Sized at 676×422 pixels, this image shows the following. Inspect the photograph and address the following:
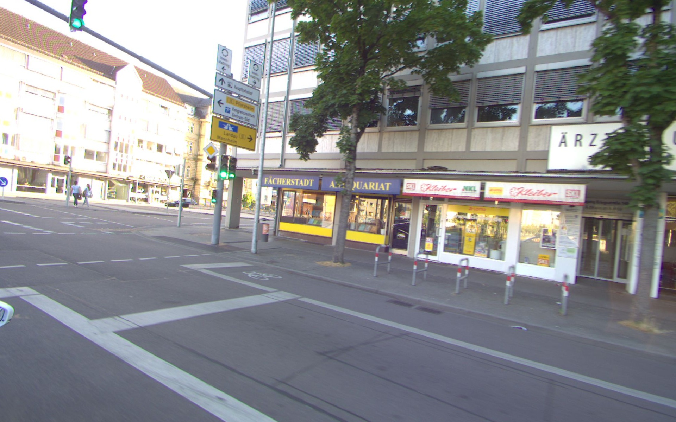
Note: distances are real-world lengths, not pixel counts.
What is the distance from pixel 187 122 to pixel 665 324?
68832mm

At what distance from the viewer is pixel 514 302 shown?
7851 millimetres

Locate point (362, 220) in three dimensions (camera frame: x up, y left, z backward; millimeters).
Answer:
(7, -1043, -15613)

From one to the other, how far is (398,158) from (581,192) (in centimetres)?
651

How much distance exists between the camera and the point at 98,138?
48.2 metres

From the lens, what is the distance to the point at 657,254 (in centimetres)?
668

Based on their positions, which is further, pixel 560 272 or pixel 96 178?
pixel 96 178

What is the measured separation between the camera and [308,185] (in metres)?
14.6

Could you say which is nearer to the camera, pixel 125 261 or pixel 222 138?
pixel 125 261

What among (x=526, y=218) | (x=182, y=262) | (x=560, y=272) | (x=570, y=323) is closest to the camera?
(x=570, y=323)

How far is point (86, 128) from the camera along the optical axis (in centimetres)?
4688

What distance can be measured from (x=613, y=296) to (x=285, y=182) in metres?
12.0

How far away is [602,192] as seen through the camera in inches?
431

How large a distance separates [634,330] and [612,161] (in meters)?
3.11

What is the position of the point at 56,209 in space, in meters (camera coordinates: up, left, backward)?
(0.60, 16.37, -20.08)

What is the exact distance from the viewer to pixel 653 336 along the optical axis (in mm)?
6226

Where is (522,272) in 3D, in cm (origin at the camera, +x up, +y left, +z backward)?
(-169, -616, -1171)

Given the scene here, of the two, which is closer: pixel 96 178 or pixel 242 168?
pixel 242 168

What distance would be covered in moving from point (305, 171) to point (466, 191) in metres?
6.44

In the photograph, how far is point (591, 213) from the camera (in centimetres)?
1267

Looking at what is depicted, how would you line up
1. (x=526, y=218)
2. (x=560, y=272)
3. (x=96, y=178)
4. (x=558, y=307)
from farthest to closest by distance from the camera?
(x=96, y=178) > (x=526, y=218) > (x=560, y=272) > (x=558, y=307)

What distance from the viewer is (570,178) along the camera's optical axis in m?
9.58

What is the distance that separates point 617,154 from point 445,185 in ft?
16.8
